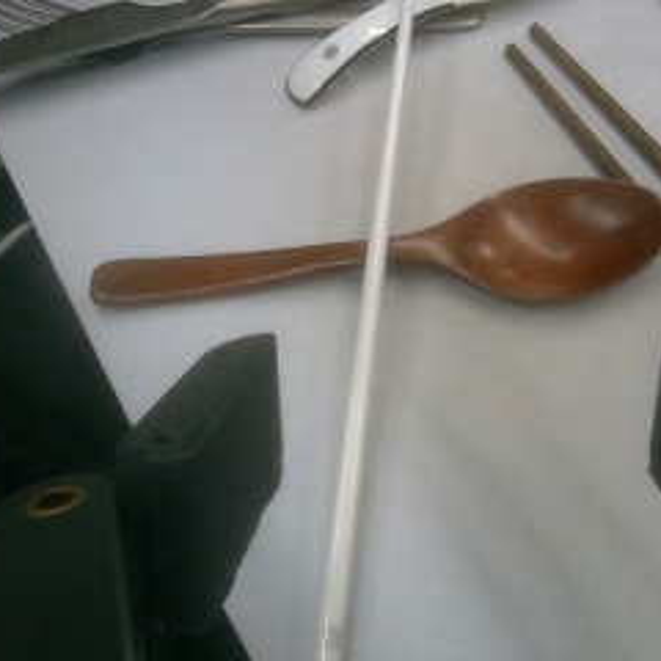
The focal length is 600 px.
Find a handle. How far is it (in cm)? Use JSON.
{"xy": [158, 279], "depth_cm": 19.4}
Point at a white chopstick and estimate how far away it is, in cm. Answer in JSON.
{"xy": [342, 546], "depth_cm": 16.8}
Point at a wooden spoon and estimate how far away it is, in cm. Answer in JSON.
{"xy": [557, 238], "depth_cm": 17.6}
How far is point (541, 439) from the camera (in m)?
0.176
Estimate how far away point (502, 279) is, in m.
0.179
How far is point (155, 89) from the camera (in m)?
0.229
